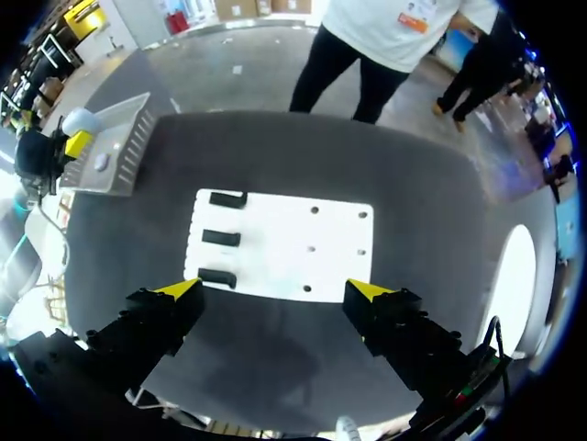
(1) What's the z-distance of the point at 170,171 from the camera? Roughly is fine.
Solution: Roughly 33 cm from the viewpoint.
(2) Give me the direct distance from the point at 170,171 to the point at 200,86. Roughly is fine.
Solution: It's about 154 cm.
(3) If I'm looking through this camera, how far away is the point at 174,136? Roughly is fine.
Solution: Estimated at 35 cm.
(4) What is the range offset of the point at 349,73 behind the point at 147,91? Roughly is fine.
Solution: Looks like 57 cm.
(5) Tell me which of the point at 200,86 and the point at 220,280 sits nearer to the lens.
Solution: Pretty sure it's the point at 220,280.
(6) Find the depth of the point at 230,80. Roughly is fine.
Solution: That's 133 cm.
